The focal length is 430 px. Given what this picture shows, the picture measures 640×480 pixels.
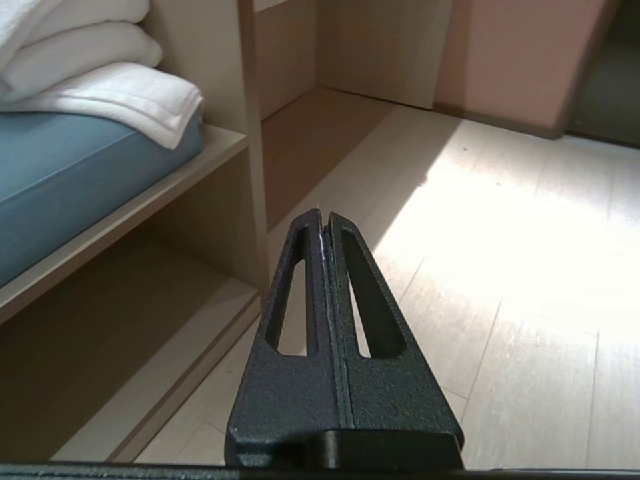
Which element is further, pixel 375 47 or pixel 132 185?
pixel 375 47

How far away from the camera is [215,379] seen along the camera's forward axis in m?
0.829

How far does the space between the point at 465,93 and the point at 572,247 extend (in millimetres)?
743

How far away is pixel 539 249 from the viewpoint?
3.765 feet

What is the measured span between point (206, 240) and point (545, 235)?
884 millimetres

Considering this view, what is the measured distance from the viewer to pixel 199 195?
81.8cm

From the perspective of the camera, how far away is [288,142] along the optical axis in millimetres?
1495

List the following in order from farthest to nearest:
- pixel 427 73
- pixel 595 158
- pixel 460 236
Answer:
pixel 427 73, pixel 595 158, pixel 460 236

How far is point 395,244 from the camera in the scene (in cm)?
113.3

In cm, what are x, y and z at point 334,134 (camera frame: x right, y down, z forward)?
(4.8, -37.3, 154.5)

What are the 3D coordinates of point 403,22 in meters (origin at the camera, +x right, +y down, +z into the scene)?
(0.291, -0.771, 1.567)

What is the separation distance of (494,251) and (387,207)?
0.301 meters

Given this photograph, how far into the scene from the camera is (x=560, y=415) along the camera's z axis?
81.5 centimetres

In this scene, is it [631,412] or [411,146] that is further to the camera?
[411,146]

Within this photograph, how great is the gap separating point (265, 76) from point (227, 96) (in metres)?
0.910

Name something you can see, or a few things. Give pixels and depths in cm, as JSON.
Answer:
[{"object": "shoe shelf", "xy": [169, 347], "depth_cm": 79.1}]

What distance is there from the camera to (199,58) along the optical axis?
2.088 feet

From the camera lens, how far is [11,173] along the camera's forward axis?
1.364ft
